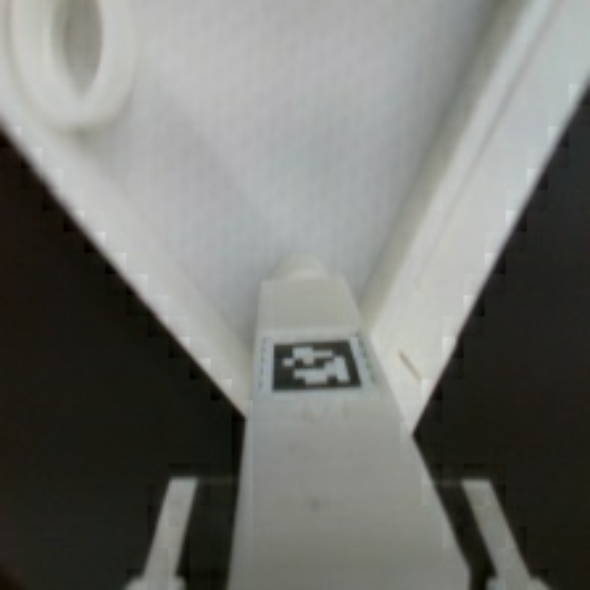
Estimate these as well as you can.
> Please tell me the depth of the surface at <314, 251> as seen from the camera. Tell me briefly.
Seen from the camera, the surface at <314, 251> lies at a depth of 17.4 cm.
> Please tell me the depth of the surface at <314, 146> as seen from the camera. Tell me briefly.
Seen from the camera, the surface at <314, 146> lies at a depth of 16.9 cm.
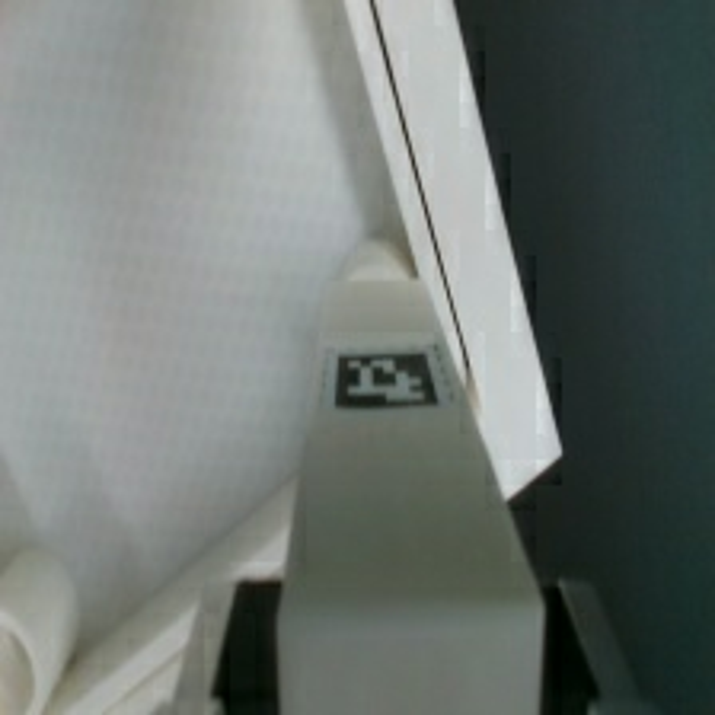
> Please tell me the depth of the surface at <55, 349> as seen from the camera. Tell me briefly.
Seen from the camera, the surface at <55, 349> lies at a depth of 19.9 cm.
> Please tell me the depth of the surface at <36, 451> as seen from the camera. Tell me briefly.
Seen from the camera, the surface at <36, 451> lies at a depth of 20.7 cm.
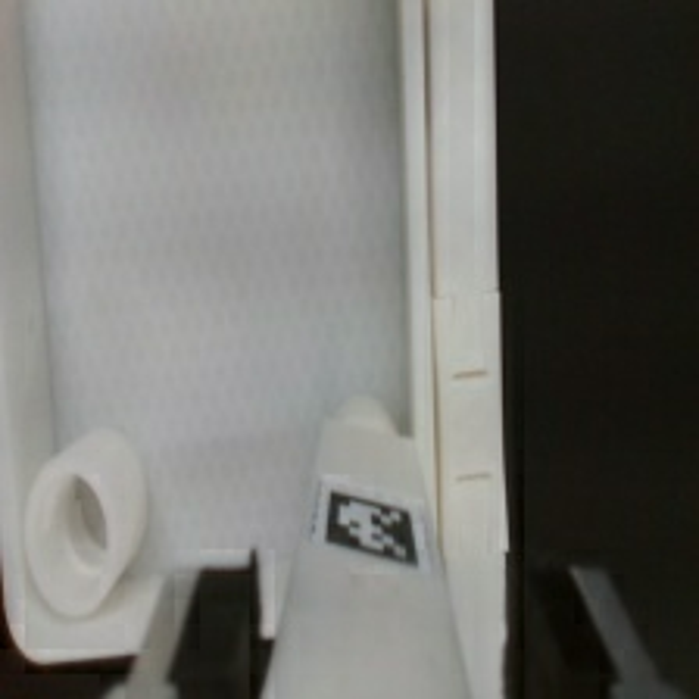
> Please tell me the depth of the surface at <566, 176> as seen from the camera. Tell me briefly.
Seen from the camera, the surface at <566, 176> lies at a depth of 18.5 cm.
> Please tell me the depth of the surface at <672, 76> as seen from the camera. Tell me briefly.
Seen from the camera, the surface at <672, 76> lies at a depth of 18.3 cm.
